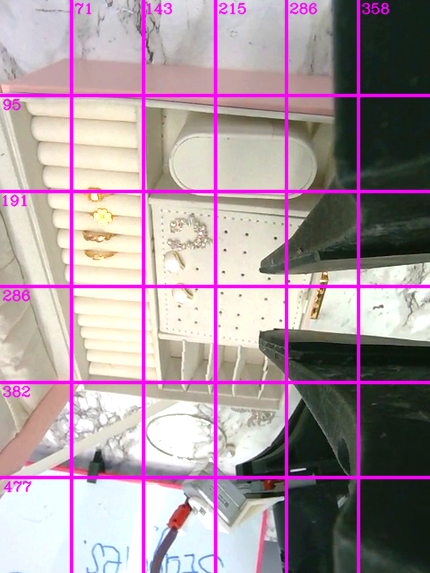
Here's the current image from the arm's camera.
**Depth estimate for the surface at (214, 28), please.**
22.6 cm

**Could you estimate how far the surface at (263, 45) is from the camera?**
22.9 cm

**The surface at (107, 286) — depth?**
26.8 cm

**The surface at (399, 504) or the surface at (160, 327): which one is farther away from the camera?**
the surface at (160, 327)

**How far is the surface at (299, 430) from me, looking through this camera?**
34.1 cm

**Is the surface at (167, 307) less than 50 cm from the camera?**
yes

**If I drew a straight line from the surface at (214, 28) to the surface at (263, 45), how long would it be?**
3.0 cm

